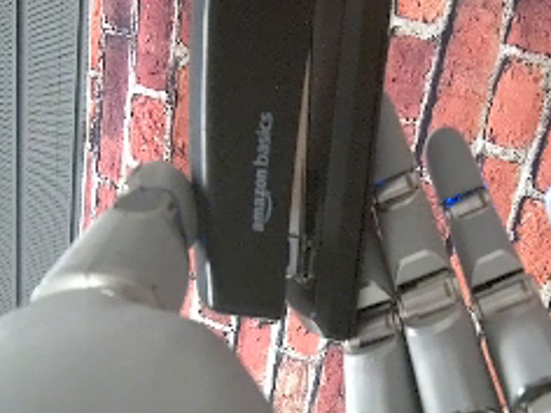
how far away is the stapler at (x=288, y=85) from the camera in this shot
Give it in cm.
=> 12.0 centimetres
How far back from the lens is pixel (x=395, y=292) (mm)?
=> 124 millimetres
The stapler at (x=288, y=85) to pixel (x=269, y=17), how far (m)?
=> 0.013 metres
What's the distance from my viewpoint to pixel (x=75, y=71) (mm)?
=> 1665 millimetres
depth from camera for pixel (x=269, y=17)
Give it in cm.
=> 11.9 centimetres
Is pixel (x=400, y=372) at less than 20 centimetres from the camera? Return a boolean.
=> true
